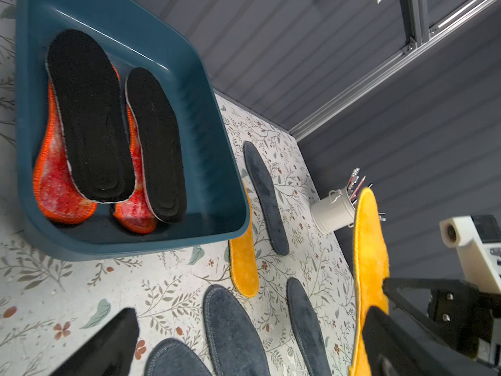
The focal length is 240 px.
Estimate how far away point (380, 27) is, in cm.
61.5
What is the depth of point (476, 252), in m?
0.258
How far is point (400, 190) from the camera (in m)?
0.690
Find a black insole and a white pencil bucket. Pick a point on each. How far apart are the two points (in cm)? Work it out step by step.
Black insole: pixel (83, 77), depth ≈ 28.4 cm
White pencil bucket: pixel (332, 211), depth ≈ 65.3 cm
Gap across the image ≈ 46.2 cm
Depth gap = 65.3 − 28.4 = 36.9 cm
Total distance = √(gap across the image² + depth gap²) = √(46.2² + 36.9²) = 59.1 cm
